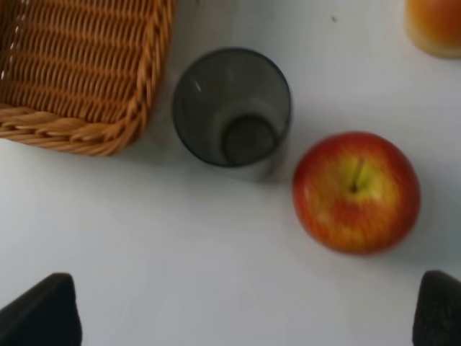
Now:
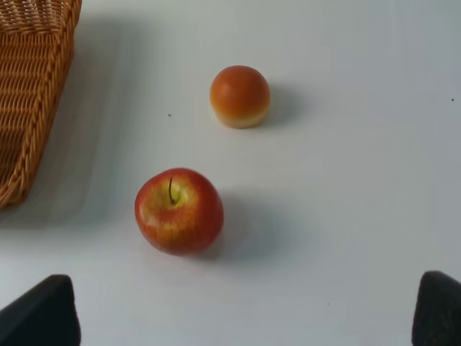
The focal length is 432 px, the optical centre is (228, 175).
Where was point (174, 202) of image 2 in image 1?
[356, 189]
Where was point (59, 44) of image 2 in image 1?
out of view
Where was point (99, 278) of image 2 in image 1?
[224, 247]
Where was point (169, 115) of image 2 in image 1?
[334, 19]
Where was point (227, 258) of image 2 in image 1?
[398, 254]
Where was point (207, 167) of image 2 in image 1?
[384, 114]
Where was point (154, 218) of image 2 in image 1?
[327, 213]
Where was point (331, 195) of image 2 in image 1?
out of view
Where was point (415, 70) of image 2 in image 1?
out of view
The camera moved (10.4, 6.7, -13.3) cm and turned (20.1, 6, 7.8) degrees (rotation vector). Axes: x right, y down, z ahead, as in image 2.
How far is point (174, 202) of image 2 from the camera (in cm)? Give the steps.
Same point in image 1: (356, 189)
Lens distortion: small
Without the rotation = (356, 189) rotated by (-20.1, -6, -7.8) degrees = (326, 330)
Parallax in x = 326 − 174 = 152 px
Pixels from centre = 326 − 228 = 98 px
Depth = (focal length × move right − pixels from centre × move ahead) ÷ parallax = (432 × 10.4 − 98 × (-13.3)) ÷ 152 = (4492.8 − (-1303.4)) ÷ 152 = 5796.2 ÷ 152 = 38.1 cm
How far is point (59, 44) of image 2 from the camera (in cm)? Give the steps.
Same point in image 1: out of view, so can't triangulate
Depth ≈ 46.4 cm
